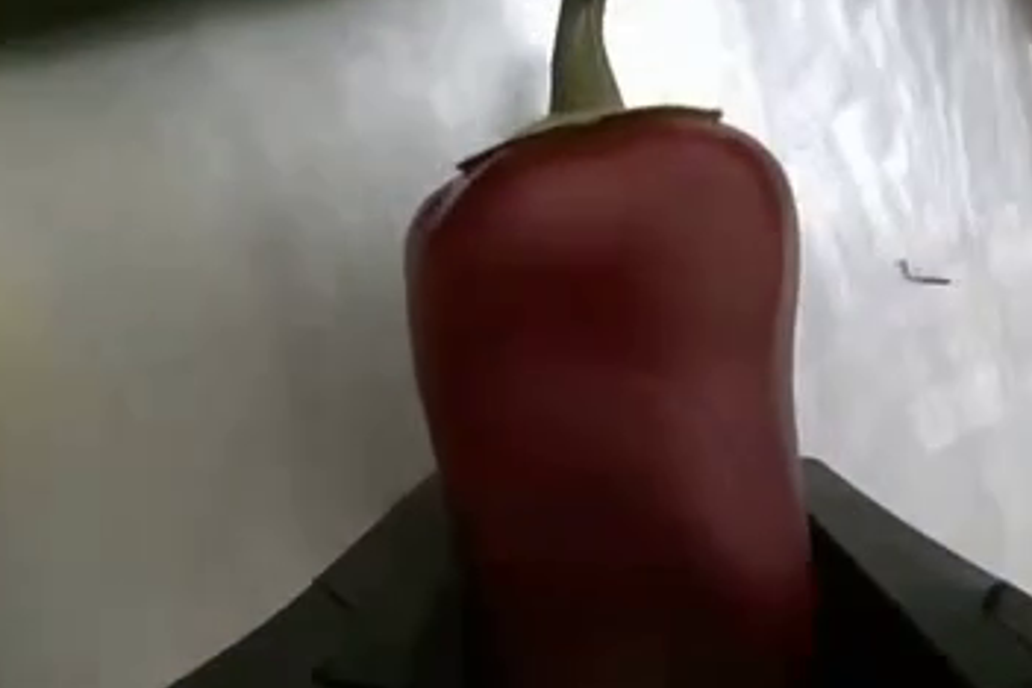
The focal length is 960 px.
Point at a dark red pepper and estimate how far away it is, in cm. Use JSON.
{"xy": [610, 439], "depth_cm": 7.2}
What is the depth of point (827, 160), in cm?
13.7
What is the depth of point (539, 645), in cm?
7.4
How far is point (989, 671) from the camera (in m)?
0.06
